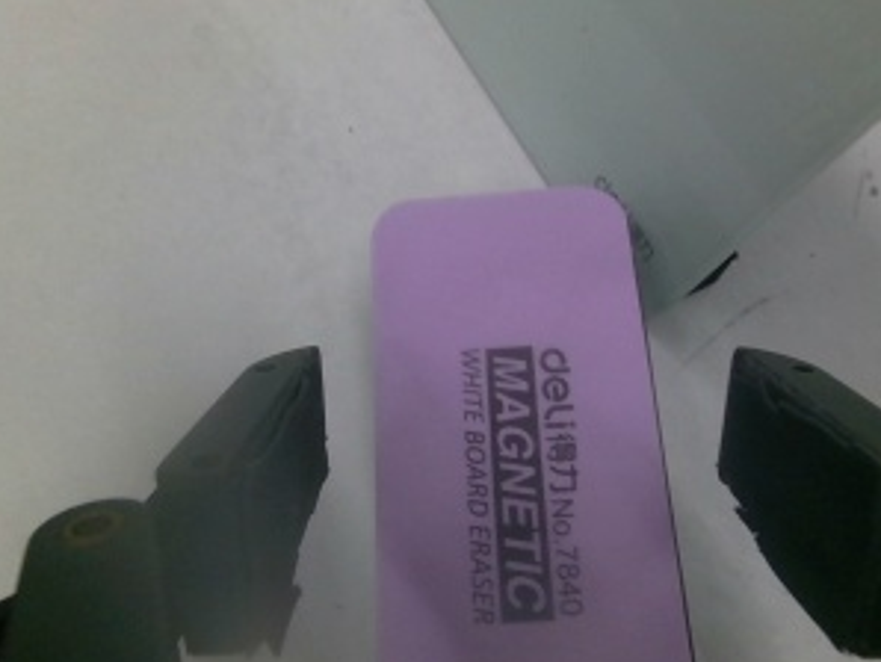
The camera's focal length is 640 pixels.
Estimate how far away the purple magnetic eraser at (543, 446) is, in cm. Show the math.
Real size: about 4.8 cm
Edges: (379, 449), (660, 445)
Apparent size = sqrt((660 - 379)^2 + (449 - 445)^2) = 281 px
Depth = focal length * real size / apparent size = 640 * 4.8 / 281 = 10.9 cm
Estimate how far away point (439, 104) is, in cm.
16.7
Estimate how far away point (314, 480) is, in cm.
10.0
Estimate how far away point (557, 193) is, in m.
0.125
